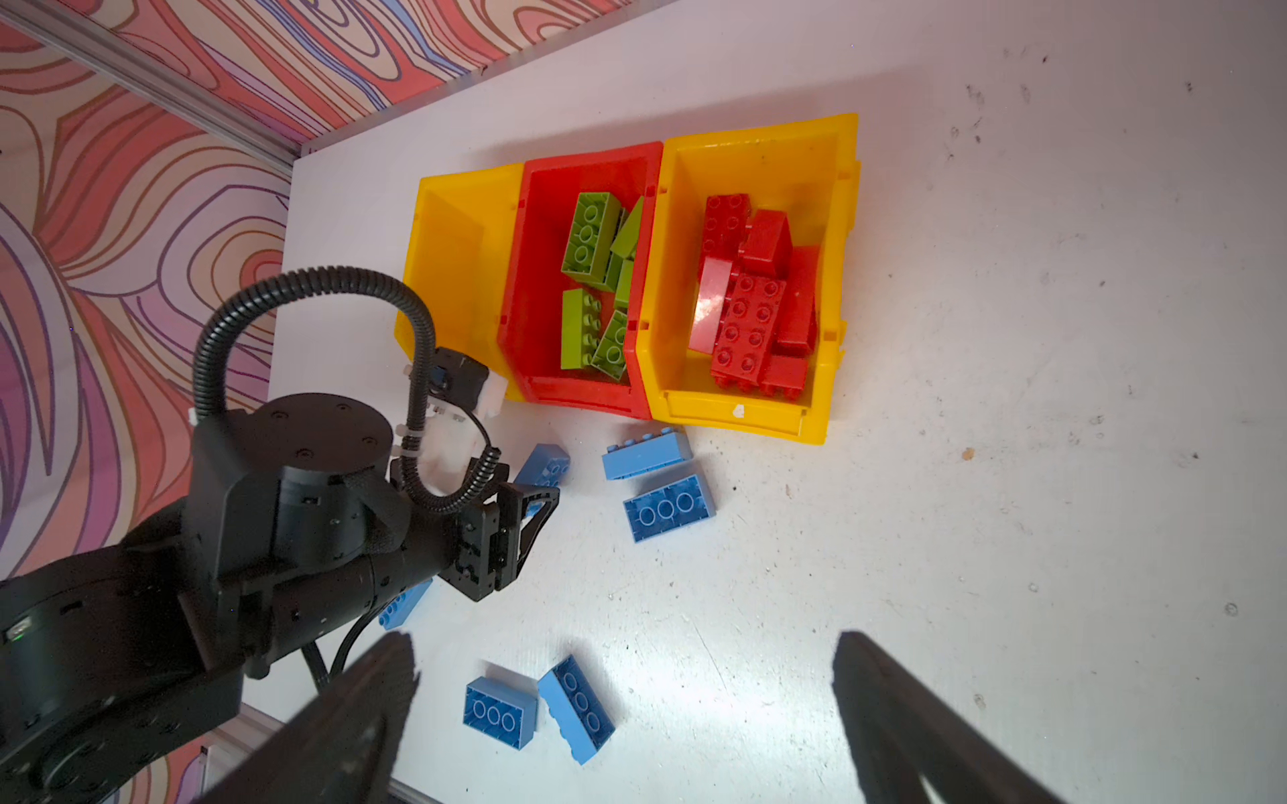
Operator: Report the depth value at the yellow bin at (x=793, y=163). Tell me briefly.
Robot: The yellow bin at (x=793, y=163) sits 29.4 cm from the camera.
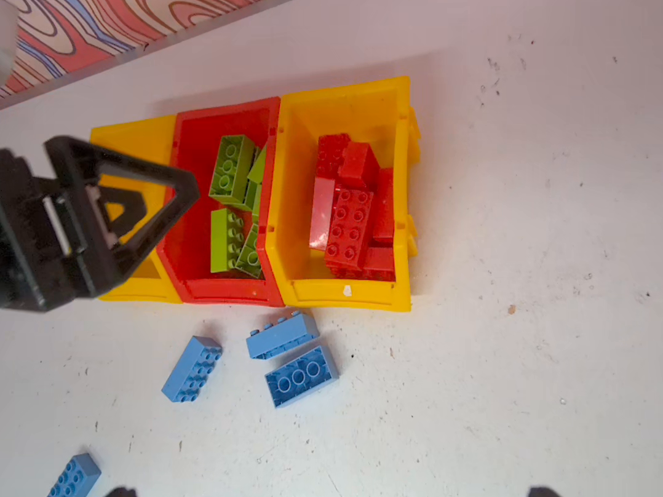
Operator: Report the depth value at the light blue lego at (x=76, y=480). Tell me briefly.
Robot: The light blue lego at (x=76, y=480) sits 45.6 cm from the camera.
